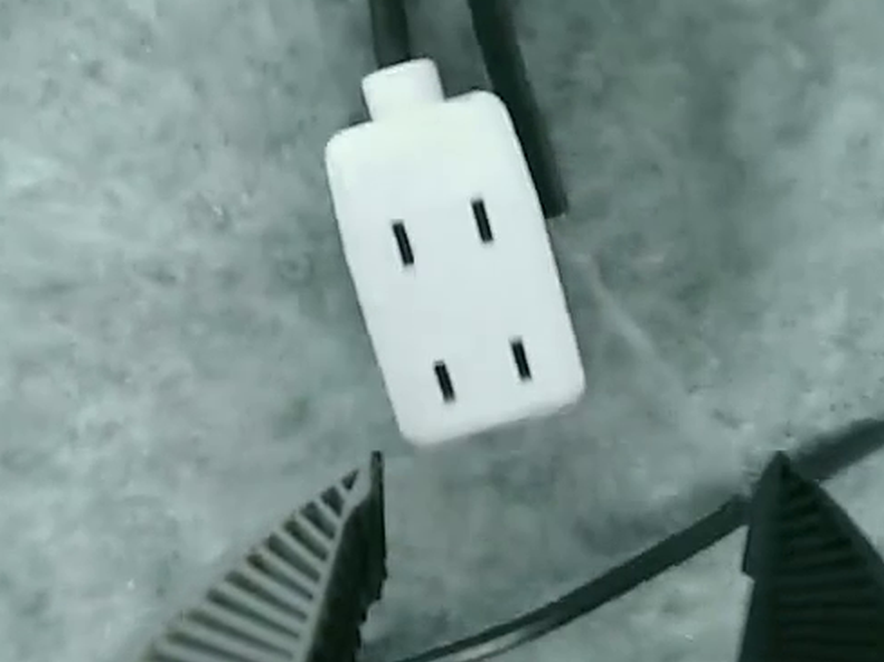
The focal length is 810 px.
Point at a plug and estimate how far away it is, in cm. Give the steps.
Location: (432, 194)
Opposite edges: (397, 65), (496, 426)
Apparent span = sqrt((496 - 397)^2 + (426 - 65)^2) = 374 px
True span ≈ 5.7 cm
Depth = focal length * true span / apparent span = 810 * 5.7 / 374 = 12.3 cm
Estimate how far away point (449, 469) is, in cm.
15.3
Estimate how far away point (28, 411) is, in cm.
14.4
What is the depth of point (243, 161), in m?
0.135
